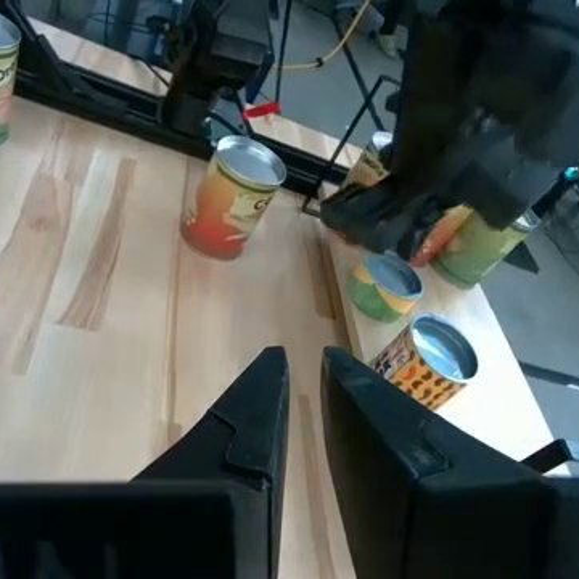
width check, the blue-grey lid @ x=446, y=351 vs 1 inch: is it wider
1. No
2. Yes
Answer: 2. Yes
How far into the scene is the blue-grey lid @ x=446, y=351, counting from the camera?
1. 16 inches
2. 7 inches
3. 34 inches
4. 72 inches
Answer: 1. 16 inches
